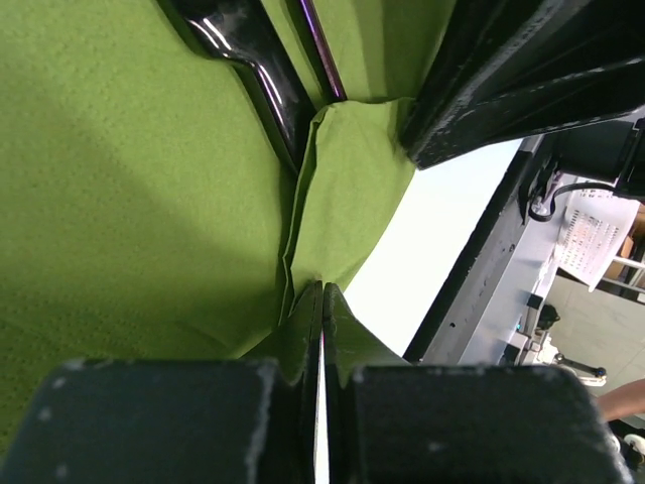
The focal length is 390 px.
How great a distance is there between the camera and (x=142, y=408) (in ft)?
0.11

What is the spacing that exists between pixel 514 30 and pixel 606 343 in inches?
214.60

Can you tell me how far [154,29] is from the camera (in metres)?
0.08

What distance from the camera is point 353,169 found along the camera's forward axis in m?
0.14

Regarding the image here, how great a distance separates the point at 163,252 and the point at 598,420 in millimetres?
88

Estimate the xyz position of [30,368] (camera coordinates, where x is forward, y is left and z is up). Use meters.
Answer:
(0.078, 0.059, -0.025)

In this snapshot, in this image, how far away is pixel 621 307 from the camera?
428.7 centimetres

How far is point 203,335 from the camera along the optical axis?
0.11m

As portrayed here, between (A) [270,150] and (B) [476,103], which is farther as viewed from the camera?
(B) [476,103]

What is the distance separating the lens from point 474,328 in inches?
16.82

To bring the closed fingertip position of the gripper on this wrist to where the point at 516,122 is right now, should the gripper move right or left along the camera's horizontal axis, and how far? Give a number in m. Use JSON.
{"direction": "right", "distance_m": 0.074}

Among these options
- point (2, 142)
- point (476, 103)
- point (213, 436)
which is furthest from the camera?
point (476, 103)

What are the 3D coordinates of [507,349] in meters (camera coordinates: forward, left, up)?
(0.816, -0.378, -0.217)

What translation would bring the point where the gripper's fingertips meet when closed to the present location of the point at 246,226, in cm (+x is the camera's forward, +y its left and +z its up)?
(-3.6, 2.1, 2.3)

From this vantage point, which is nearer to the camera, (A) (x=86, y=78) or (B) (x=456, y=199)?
(A) (x=86, y=78)

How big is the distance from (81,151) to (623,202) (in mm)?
818

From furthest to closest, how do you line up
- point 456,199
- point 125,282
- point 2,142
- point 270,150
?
point 456,199, point 270,150, point 125,282, point 2,142

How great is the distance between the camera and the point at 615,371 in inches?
174.12

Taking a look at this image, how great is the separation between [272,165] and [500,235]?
0.33 m

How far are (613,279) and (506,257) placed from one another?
4.83m

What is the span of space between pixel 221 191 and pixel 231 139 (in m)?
0.01

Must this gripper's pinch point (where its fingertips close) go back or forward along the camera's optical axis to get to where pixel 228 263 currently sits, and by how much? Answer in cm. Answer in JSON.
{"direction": "back", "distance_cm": 3.7}

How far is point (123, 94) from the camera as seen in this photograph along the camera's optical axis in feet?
0.25

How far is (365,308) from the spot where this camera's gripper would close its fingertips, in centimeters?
5.4

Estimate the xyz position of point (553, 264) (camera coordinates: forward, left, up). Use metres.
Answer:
(1.023, -0.596, -0.051)

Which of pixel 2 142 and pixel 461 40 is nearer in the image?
pixel 2 142

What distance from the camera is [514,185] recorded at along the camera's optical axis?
0.37 m
